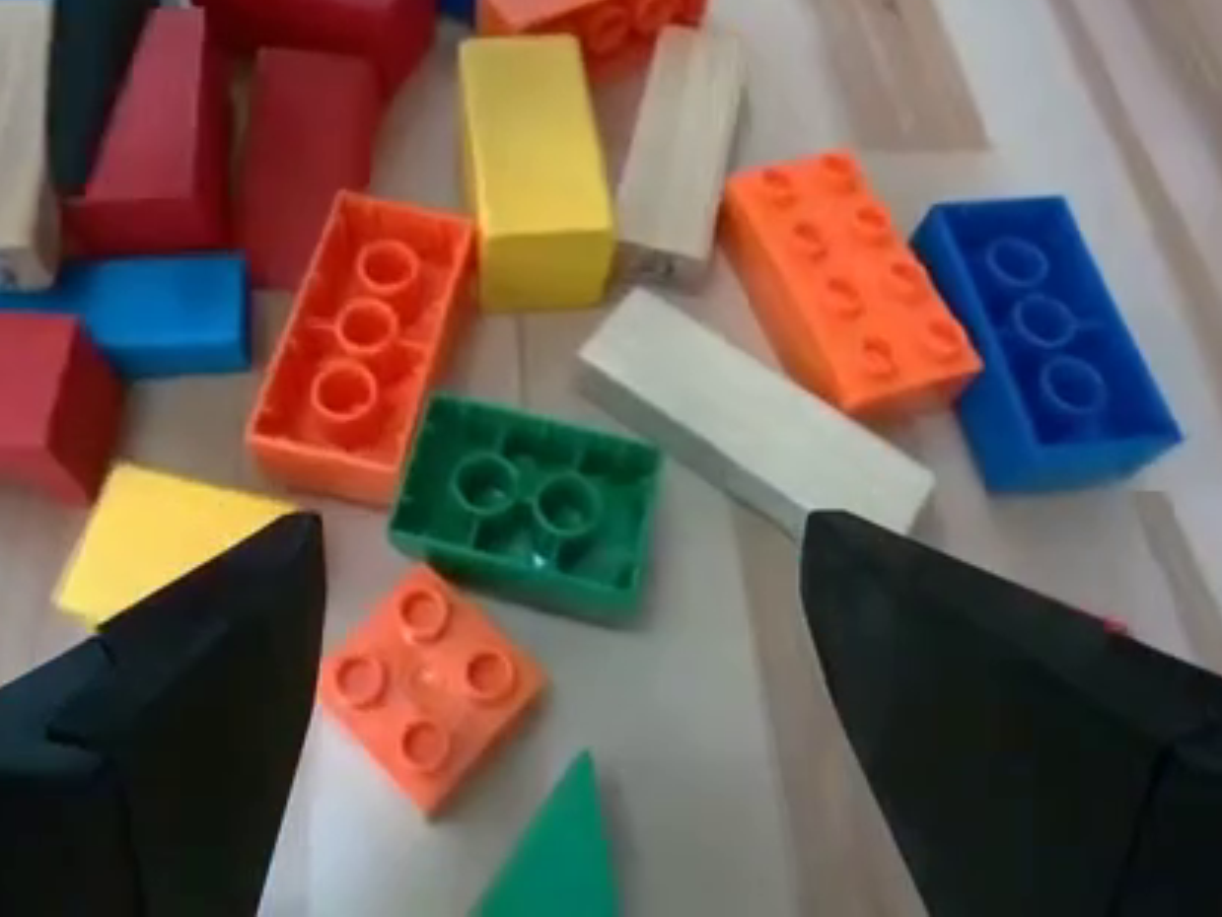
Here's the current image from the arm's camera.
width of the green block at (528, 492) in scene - 48 mm.
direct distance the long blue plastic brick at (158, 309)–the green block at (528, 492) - 91 mm.
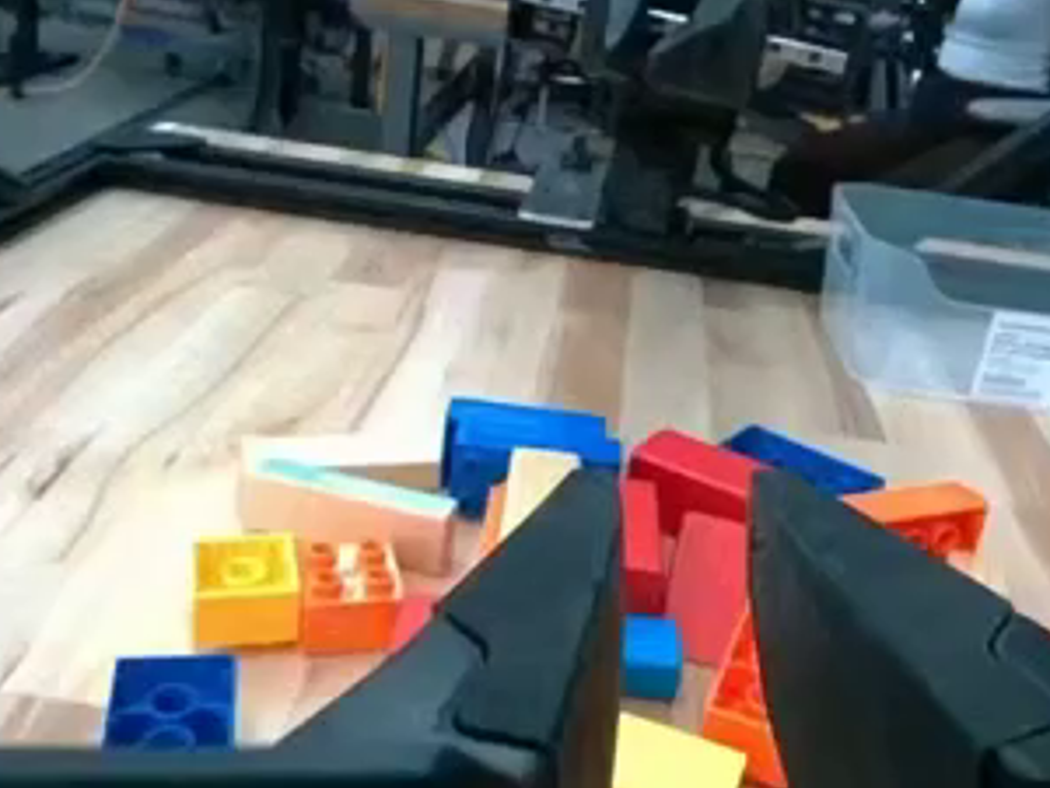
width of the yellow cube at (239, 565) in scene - 29 mm.
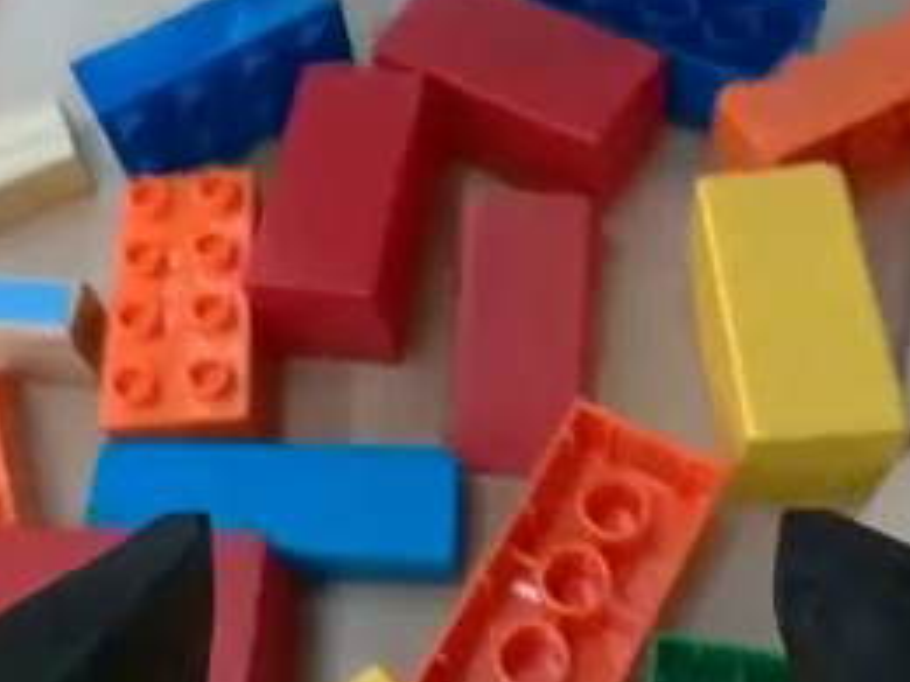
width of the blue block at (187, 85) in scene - 35 mm.
